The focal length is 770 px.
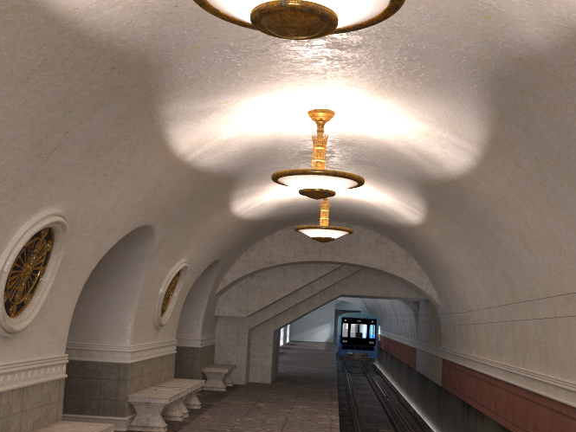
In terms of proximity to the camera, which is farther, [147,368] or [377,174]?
[147,368]

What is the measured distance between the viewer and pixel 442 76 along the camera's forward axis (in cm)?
643

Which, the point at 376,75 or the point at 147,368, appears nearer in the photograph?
the point at 376,75

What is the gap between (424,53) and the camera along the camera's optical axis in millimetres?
6080

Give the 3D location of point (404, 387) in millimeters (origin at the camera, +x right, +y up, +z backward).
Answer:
(4304, -6311, -27976)

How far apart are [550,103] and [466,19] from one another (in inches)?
38.8

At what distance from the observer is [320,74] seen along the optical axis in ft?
23.4

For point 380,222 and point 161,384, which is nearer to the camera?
point 161,384

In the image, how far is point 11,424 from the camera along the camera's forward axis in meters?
7.12

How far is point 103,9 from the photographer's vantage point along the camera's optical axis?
4920 millimetres

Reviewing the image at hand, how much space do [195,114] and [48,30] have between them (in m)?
2.85

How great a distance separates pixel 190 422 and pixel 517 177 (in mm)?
7094

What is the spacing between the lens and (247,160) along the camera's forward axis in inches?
401

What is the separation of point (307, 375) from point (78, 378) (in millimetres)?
12847

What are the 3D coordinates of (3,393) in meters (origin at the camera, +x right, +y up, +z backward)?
(-2.58, -1.61, -6.94)

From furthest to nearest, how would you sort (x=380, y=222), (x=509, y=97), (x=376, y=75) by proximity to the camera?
(x=380, y=222), (x=376, y=75), (x=509, y=97)

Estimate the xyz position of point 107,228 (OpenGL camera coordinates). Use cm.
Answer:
(-200, -14, -857)

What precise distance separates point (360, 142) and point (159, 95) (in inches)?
139

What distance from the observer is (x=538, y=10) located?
464 cm

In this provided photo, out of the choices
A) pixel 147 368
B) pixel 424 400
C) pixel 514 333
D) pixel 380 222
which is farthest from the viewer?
pixel 424 400

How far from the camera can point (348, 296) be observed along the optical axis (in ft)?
70.8

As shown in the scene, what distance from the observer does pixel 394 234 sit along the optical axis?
54.0 feet

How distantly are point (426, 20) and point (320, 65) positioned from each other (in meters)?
1.55
